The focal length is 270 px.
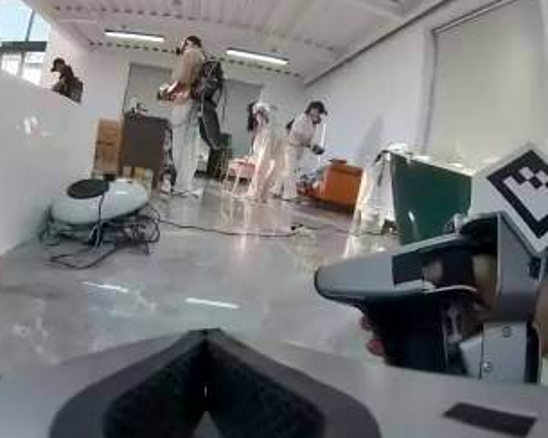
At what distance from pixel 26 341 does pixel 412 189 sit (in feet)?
5.330

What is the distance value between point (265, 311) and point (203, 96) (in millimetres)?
2227

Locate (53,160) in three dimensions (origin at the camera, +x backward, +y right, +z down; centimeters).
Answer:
(-81.7, -85.1, -22.6)

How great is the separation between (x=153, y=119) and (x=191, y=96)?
0.485 m

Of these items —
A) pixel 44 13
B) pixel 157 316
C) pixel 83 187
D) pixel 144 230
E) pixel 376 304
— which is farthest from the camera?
pixel 44 13

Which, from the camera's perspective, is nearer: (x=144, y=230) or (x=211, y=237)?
(x=144, y=230)

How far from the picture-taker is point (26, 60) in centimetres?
365.7

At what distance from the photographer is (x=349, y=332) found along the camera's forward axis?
0.783 meters

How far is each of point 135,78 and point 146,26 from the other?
105.6cm

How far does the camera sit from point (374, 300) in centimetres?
18.5

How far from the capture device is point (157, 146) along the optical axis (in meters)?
2.531

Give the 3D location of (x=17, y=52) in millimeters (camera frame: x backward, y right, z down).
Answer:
(-3531, -5316, -3659)

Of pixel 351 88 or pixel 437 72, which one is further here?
pixel 351 88

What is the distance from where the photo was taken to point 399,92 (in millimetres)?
3494

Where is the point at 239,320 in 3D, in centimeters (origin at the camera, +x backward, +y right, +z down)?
(-70.8, -8.3, 27.2)

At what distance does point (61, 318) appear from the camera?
467 mm

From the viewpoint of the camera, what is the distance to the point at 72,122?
0.930 meters

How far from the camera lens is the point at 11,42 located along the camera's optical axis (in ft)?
11.189

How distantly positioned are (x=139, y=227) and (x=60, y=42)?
5.944m

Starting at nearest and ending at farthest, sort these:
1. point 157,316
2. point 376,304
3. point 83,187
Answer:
1. point 376,304
2. point 157,316
3. point 83,187

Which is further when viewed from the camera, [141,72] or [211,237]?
[141,72]

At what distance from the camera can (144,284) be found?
737 millimetres

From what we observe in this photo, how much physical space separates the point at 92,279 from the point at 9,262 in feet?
0.890
